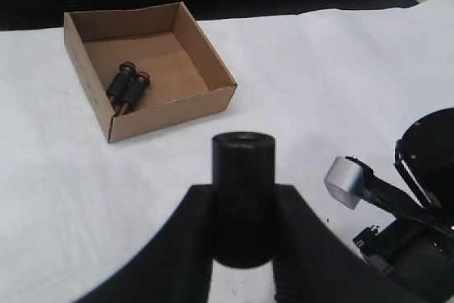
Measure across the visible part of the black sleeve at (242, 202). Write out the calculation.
True size ≈ 3.7 cm
Opposite edges: (242, 131), (242, 268)
Size in the image = 268 − 131 = 137 px
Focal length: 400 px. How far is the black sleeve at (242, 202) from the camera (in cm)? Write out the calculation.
Depth = focal length × true size / size in the image = 400 × 3.7 / 137 = 10.8 cm
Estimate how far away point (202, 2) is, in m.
0.630
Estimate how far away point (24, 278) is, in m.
0.326
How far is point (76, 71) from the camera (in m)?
0.460
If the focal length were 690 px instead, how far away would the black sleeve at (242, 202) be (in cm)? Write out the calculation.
Depth = focal length × true size / size in the image = 690 × 3.7 / 137 = 18.6 cm
